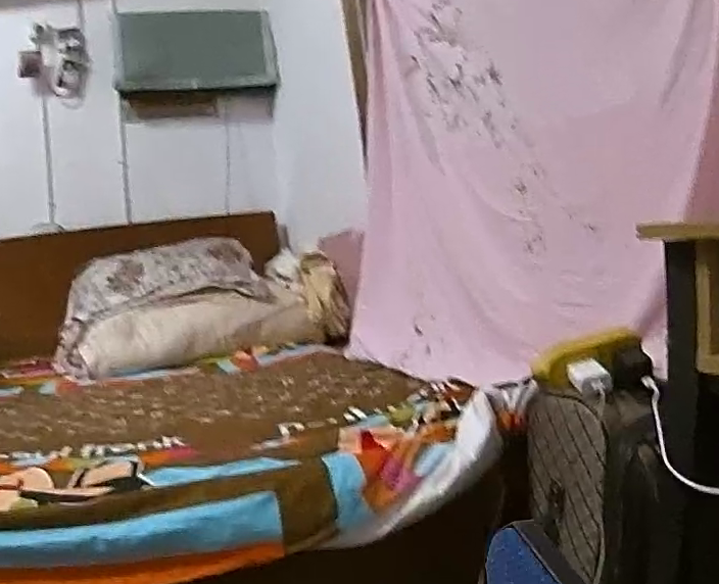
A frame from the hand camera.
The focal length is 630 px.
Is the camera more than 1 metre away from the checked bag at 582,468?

Nope.

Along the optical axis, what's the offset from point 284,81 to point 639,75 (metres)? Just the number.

-1.66

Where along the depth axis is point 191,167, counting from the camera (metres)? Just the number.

2.67

